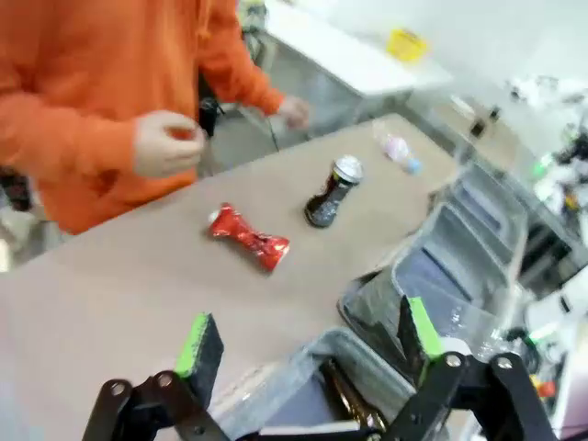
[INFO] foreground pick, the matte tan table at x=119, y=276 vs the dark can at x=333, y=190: matte tan table
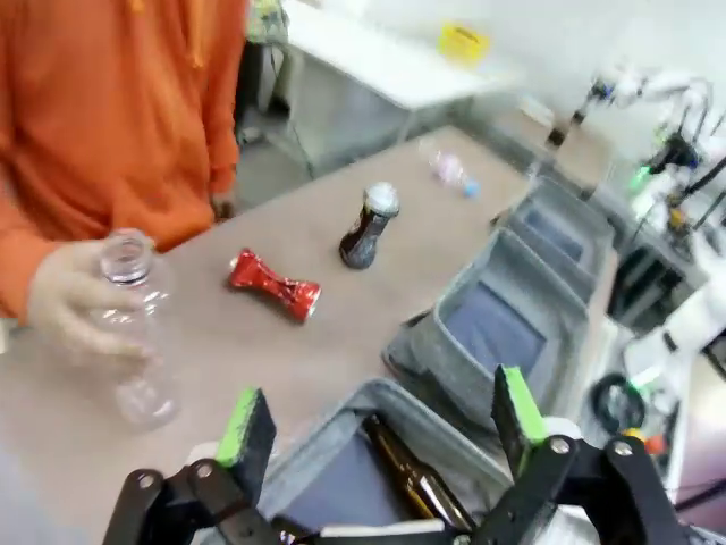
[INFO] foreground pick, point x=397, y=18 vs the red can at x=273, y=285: red can at x=273, y=285
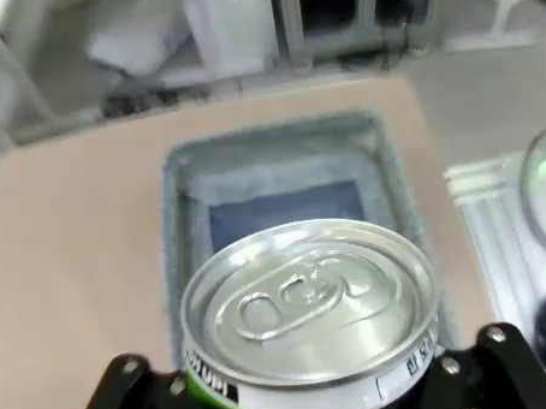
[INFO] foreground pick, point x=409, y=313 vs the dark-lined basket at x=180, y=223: point x=409, y=313
